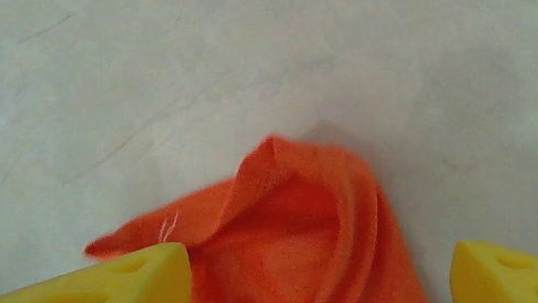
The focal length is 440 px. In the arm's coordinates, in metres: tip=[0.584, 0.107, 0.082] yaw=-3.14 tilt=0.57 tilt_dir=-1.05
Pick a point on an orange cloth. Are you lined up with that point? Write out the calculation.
Orange cloth: at (306, 279)
Where the gripper would land: (365, 212)
Gap right in the image ≈ -0.021 m
Gap up in the image ≈ -0.025 m
Image right, in the arm's axes = (cos(yaw), sin(yaw)) = (cos(-3.14), sin(-3.14)) = (-1.000, -0.002)
Image up, in the arm's axes = (-sin(yaw), cos(yaw)) = (0.002, -1.000)
Move = gap right * image right + gap up * image up = -0.021 * (-1.000, -0.002) + (-0.025) * (0.002, -1.000) = (0.021, 0.025) m
New position = tip + move = (0.584, 0.107) + (0.021, 0.025) = (0.605, 0.132) m
Distance to move = sqrt(0.021^2 + 0.025^2) = 0.033 m
Lined up (within 0.02 m)? 0.033 >= 0.02, so no
